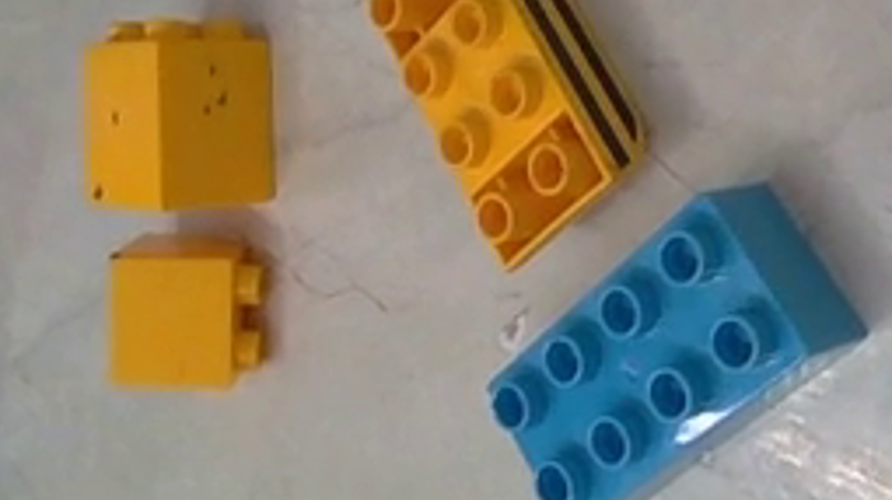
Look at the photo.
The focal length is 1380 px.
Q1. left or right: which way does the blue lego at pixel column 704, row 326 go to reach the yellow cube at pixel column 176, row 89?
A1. left

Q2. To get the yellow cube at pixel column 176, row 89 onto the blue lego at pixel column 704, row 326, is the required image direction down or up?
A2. down

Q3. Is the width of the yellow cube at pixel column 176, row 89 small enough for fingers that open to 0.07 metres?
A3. yes

